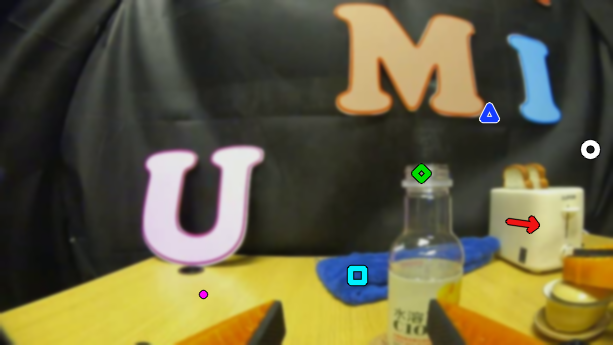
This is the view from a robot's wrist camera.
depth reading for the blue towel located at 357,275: 14 inches.
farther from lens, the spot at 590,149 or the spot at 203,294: The spot at 590,149.
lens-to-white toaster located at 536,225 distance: 13 inches.
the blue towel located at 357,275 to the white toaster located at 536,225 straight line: 12 inches.
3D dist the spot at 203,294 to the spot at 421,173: 14 inches.
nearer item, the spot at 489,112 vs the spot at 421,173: The spot at 421,173.
